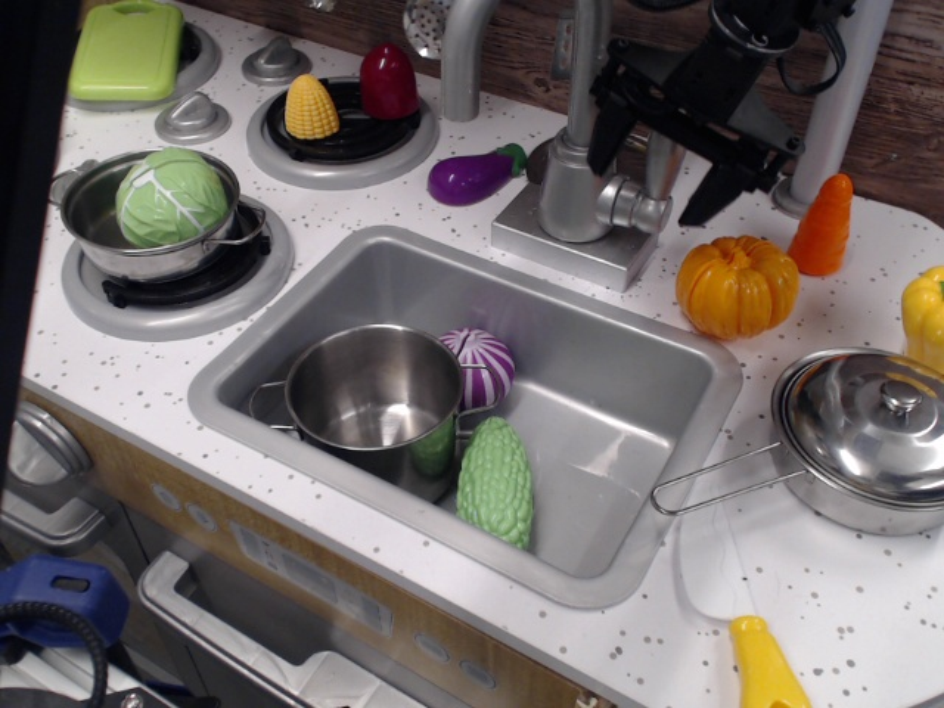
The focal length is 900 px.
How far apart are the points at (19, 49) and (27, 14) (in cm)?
0.5
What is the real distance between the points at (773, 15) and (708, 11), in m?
0.029
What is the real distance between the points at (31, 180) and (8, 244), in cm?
1.1
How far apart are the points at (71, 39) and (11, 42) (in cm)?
0.9
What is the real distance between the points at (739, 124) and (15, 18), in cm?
34.8
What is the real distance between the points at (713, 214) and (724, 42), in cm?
10.1
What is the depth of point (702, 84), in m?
0.400
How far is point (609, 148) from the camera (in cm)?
44.7
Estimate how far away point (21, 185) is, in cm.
13.5
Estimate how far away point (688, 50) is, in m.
0.428
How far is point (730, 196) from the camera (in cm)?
43.7
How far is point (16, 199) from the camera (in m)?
0.136
